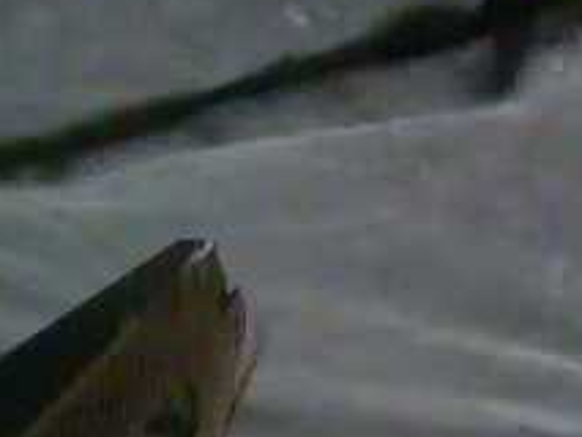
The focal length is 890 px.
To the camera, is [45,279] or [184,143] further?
[45,279]

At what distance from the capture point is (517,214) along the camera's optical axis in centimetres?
18.1

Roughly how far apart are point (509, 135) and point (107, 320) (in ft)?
0.340

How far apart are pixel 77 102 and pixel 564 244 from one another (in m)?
0.118

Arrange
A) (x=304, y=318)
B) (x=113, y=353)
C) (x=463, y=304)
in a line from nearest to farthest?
1. (x=113, y=353)
2. (x=463, y=304)
3. (x=304, y=318)

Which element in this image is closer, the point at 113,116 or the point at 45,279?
the point at 113,116

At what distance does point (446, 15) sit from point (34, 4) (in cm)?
9.8

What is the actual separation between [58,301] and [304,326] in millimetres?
81

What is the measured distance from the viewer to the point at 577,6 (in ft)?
0.463

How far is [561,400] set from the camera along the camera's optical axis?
0.207 metres

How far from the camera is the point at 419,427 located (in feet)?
0.780

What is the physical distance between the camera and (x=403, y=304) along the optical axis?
0.213 m

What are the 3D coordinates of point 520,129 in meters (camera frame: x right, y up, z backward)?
(0.045, 0.017, -0.169)

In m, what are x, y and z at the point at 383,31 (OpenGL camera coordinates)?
(0.018, 0.036, -0.170)

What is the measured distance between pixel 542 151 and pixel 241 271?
0.091 meters

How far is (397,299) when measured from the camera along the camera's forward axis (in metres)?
0.213

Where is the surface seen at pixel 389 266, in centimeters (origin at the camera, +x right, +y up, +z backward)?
(2.3, -1.1, -20.8)

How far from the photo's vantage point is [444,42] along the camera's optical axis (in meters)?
0.163

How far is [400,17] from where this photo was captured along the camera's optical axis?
167 mm

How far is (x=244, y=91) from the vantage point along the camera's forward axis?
0.646 ft

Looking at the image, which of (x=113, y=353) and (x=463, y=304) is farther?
(x=463, y=304)

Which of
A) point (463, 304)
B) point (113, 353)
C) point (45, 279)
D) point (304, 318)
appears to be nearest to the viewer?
point (113, 353)

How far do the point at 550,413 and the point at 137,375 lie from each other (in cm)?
14.8
